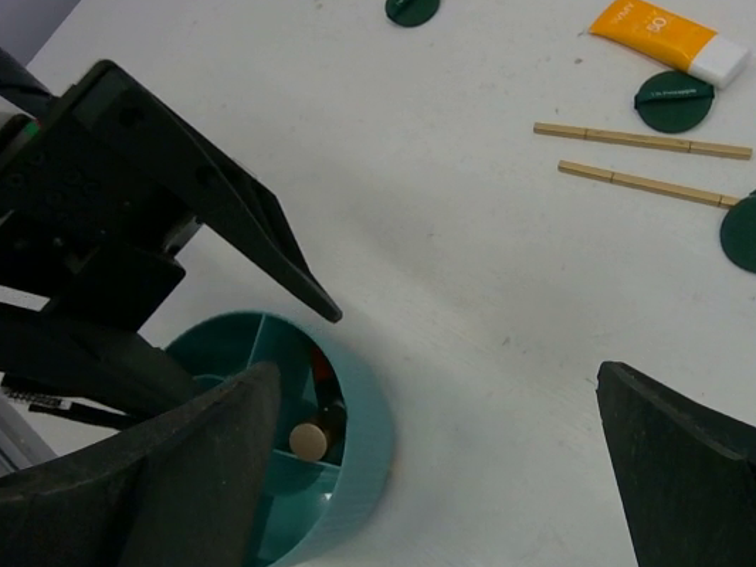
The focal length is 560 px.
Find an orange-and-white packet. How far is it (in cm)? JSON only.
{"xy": [667, 40], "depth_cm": 40.5}
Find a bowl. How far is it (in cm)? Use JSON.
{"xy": [353, 472], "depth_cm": 30.5}
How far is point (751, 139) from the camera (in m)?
0.383
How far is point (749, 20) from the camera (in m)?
0.412
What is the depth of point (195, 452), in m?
0.098
